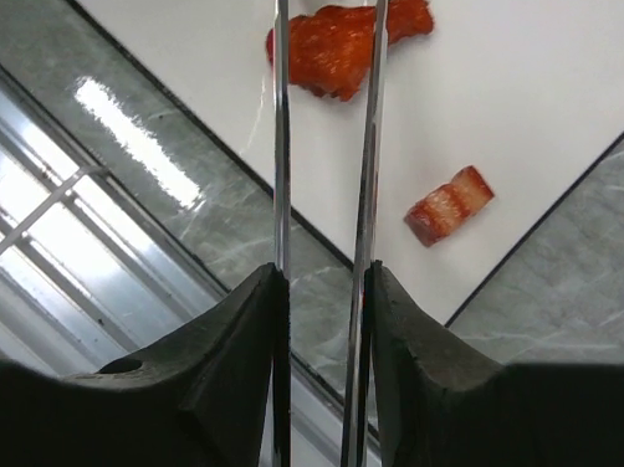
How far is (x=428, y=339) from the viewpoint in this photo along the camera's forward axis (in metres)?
0.09

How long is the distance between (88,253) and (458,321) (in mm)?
181

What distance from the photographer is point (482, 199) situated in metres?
0.20

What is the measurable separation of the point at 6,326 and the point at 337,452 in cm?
17.0

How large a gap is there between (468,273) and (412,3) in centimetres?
12.1

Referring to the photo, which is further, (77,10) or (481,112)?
(481,112)

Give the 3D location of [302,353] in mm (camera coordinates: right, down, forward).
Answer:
(-4, 59, 243)

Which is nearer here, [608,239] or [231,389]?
[231,389]

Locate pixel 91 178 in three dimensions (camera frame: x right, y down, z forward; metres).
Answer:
(-0.102, -0.026, 0.231)

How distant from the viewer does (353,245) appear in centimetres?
22.2

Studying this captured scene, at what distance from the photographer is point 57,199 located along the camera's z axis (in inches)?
9.11

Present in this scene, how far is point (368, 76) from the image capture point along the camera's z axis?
21.6cm

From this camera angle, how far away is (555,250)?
0.782 ft

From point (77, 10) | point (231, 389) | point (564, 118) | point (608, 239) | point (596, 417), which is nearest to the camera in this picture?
point (596, 417)

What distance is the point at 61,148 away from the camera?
22.9cm

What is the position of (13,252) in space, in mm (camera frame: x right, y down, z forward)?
(-138, 9, 233)

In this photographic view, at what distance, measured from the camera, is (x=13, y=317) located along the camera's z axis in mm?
237

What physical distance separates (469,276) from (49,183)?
0.20 meters

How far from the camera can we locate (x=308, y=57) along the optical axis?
191mm

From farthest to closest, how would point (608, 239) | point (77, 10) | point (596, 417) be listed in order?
point (608, 239) > point (77, 10) > point (596, 417)

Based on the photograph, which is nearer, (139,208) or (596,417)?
(596,417)

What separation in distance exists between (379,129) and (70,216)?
0.487 ft

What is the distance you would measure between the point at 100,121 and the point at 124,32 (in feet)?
0.15
